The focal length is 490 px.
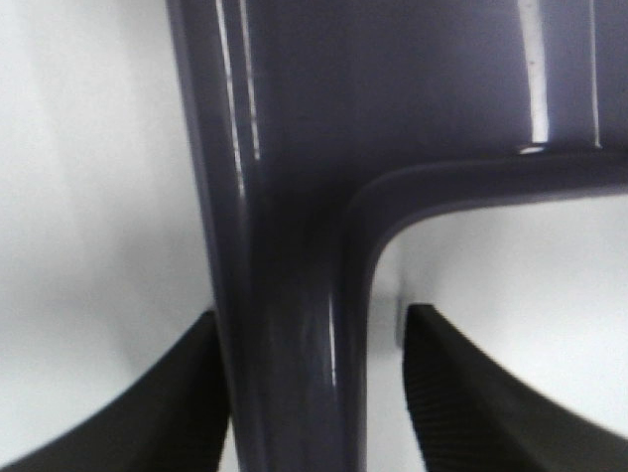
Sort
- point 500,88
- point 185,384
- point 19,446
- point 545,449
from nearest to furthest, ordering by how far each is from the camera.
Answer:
point 545,449
point 185,384
point 500,88
point 19,446

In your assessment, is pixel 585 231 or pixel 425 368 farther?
pixel 585 231

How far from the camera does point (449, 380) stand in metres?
0.089

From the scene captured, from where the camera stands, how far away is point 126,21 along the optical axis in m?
0.109

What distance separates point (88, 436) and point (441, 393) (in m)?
0.060

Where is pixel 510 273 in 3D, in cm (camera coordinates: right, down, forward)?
(5.7, 1.1, 14.4)

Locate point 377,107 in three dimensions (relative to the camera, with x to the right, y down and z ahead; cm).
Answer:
(1.5, -3.0, 11.3)

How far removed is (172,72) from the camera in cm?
11.2

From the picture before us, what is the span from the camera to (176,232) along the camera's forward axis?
130 mm

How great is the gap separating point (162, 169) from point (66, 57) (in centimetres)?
3.2

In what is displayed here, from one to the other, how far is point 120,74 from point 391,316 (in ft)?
0.313

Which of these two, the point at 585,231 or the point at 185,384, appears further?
the point at 585,231

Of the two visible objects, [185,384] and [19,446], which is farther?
[19,446]

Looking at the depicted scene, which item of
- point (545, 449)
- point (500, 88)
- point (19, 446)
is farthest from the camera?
point (19, 446)

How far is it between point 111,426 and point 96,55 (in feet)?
0.268

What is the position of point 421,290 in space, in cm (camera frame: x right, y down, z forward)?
(3.1, 1.5, 14.1)

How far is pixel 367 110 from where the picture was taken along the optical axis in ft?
0.370

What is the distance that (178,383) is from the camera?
86 millimetres

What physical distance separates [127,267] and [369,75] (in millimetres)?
81

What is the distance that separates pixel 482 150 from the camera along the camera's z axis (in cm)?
12.0

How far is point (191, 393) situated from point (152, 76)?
0.235 ft

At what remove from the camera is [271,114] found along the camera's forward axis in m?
0.112

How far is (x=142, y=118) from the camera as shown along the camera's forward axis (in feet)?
0.385
